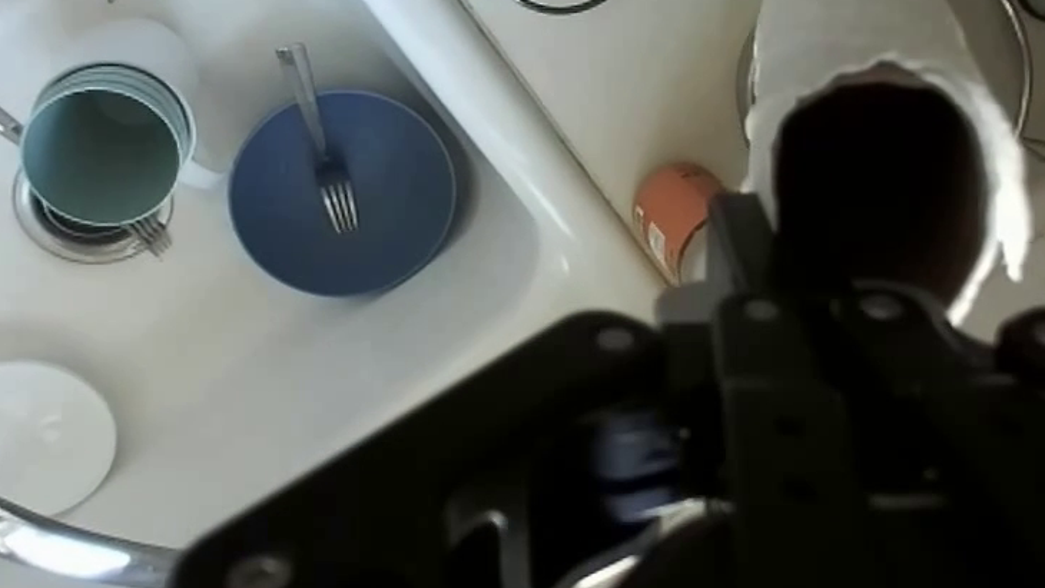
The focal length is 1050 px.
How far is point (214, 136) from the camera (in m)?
0.824
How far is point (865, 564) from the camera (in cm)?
7.8
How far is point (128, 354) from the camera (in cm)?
86.8
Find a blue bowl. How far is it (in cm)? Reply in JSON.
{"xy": [397, 158], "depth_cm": 81.9}
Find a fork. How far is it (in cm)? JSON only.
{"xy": [332, 176], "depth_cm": 82.4}
